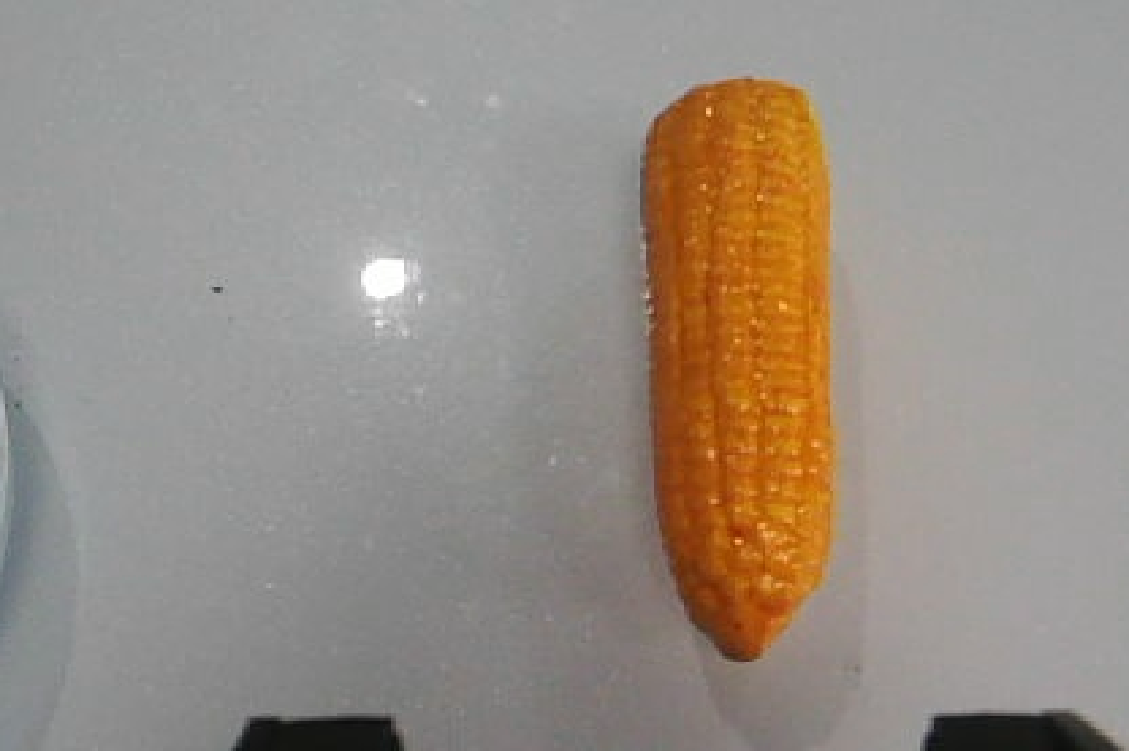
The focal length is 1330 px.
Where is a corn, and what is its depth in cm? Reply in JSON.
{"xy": [742, 359], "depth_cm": 28.3}
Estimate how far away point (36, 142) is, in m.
0.36
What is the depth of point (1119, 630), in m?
0.30
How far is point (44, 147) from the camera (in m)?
0.36
